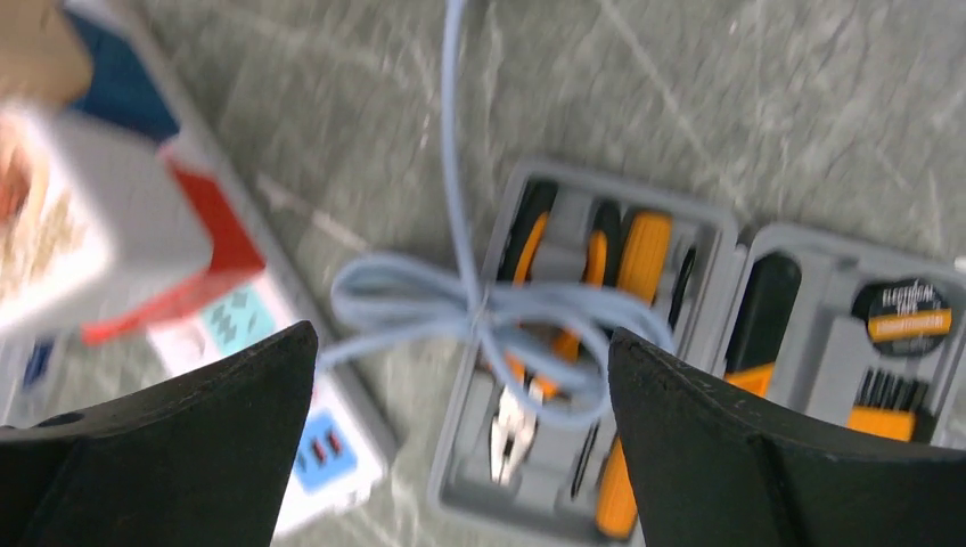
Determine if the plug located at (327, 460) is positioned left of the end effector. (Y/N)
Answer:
Y
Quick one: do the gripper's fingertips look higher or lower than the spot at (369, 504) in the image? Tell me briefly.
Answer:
In the image, the gripper's fingertips appear higher than the spot at (369, 504).
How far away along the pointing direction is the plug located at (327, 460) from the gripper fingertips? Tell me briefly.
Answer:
Roughly 0.7 cm.
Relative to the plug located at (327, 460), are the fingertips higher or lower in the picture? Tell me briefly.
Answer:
In the picture, the fingertips appear higher than the plug located at (327, 460).
